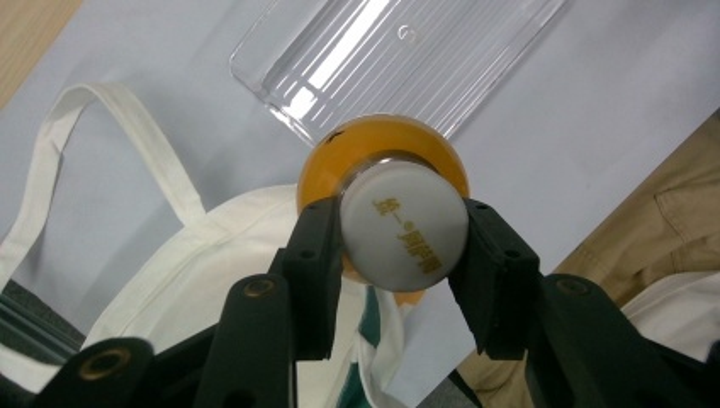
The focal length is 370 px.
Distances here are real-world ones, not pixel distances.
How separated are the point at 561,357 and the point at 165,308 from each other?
0.346 m

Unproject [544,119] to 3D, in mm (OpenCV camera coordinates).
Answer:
(174, -79, 346)

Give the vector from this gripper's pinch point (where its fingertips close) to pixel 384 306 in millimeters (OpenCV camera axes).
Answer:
(10, 73, 174)

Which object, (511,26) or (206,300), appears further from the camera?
(511,26)

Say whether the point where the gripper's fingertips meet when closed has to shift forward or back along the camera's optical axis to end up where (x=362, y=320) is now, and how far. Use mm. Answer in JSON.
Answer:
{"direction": "forward", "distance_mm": 143}

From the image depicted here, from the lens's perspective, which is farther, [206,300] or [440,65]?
[440,65]

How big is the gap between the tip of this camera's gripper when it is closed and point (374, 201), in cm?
2.7

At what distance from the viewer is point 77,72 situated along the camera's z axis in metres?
0.336

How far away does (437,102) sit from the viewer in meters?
0.341

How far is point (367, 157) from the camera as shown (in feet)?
0.382

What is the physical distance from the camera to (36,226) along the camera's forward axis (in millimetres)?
356

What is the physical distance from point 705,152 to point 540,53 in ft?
0.799

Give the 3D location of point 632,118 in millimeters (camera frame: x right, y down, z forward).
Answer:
(259, -82, 347)

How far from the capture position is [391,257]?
9.1 centimetres

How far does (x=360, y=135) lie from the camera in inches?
4.66

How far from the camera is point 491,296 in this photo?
7.6 centimetres

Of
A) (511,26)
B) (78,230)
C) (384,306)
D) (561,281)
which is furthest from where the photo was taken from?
(78,230)

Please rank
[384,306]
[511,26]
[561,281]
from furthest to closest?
1. [511,26]
2. [384,306]
3. [561,281]

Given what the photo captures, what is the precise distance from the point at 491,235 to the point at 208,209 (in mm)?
327

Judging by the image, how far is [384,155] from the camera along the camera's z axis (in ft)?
0.375

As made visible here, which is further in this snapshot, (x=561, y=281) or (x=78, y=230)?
(x=78, y=230)

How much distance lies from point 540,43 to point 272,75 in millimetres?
247

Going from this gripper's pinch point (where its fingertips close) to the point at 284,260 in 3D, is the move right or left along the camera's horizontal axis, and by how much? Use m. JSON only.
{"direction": "left", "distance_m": 0.025}

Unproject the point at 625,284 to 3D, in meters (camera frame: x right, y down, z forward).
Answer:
(0.323, 0.098, 0.444)

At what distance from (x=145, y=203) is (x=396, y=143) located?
32.4 cm

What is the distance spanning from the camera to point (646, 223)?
0.412 metres

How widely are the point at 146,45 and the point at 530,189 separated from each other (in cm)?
38.3
